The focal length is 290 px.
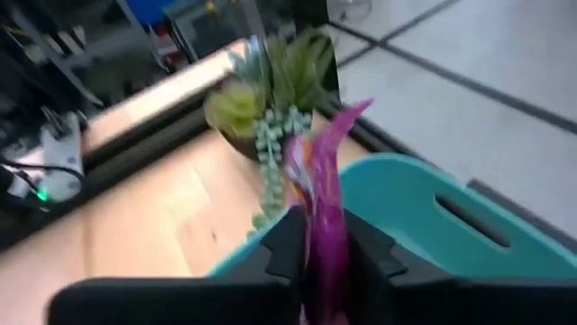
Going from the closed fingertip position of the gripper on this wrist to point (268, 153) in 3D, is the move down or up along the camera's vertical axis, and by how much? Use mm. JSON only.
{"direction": "up", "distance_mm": 29}

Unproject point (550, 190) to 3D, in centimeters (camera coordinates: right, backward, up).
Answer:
(99.3, -110.3, -9.8)

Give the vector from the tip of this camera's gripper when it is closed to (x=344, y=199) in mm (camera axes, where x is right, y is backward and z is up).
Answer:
(29, -100, -7)

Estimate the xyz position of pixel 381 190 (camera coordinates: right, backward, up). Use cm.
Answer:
(6.6, -21.0, -1.8)

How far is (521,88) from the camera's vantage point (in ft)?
4.781

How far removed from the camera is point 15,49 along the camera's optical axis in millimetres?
1922

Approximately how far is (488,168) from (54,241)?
4.656ft

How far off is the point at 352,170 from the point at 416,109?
1.504m

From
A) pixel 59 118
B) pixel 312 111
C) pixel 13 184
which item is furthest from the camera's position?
pixel 59 118

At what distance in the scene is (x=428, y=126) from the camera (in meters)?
1.442

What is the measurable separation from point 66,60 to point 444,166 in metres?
2.515

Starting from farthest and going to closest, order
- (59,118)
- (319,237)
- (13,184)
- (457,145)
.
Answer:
(457,145) > (59,118) > (13,184) > (319,237)

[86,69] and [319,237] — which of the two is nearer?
[319,237]

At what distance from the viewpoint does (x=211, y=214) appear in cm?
30.1

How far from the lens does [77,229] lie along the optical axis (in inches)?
13.01

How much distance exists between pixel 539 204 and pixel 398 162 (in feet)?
4.082

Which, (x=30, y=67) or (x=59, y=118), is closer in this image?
(x=59, y=118)

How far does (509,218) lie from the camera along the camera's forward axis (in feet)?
0.507

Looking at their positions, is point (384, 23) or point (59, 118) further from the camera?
point (384, 23)

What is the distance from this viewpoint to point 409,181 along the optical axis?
0.194 metres

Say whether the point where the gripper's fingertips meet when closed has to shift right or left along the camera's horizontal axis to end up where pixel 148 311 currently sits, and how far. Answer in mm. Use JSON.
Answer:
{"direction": "left", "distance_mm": 28}

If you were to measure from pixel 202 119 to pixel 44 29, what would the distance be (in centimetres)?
244.0

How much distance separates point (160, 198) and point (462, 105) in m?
1.577

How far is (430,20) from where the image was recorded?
2069 mm

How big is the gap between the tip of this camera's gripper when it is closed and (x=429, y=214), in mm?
124

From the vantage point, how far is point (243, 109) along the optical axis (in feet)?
0.907

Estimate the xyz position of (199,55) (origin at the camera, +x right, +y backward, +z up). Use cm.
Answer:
(-61.9, -201.6, 75.0)
